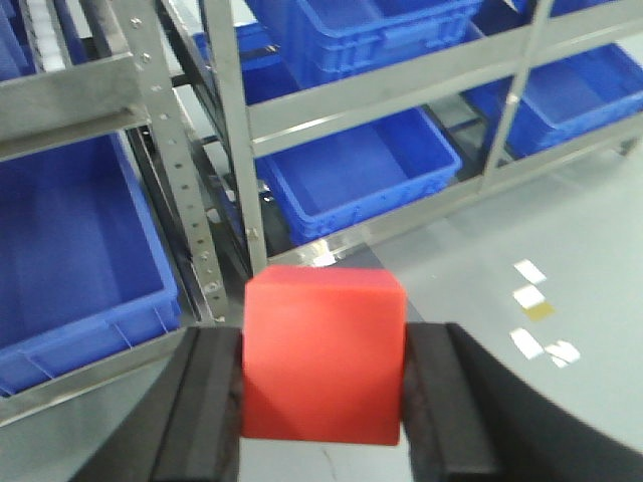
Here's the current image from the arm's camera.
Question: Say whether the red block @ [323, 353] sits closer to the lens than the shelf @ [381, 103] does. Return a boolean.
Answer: true

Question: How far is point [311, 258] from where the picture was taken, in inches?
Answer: The estimated depth of point [311, 258] from the camera is 48.2 in.

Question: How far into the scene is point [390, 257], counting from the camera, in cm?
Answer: Seen from the camera, point [390, 257] lies at a depth of 132.3 cm.

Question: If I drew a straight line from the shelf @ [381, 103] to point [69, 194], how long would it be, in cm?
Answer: As the crow flies, the shelf @ [381, 103] to point [69, 194] is 75.1 cm.

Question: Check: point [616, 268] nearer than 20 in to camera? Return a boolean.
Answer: false

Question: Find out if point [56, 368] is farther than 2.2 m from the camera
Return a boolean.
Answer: false

